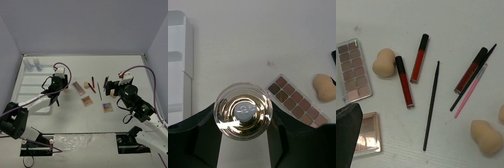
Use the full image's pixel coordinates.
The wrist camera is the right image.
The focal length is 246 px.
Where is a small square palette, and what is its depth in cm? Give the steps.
Pixel: (365, 134)
Opposite edges: (364, 114), (368, 154)
Span in the image = sqrt((368 - 364)**2 + (154 - 114)**2) = 40 px
Physical span ~ 6.5 cm
Depth = focal length * physical span / span in the image = 246 * 6.5 / 40 = 40.0 cm
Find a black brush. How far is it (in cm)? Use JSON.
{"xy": [432, 106], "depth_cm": 41.6}
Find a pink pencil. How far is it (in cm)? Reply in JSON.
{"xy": [470, 90], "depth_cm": 42.4}
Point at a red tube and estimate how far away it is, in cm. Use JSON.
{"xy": [404, 82], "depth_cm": 43.1}
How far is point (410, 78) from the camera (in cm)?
43.6
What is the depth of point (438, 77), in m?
0.442
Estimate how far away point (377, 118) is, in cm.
41.2
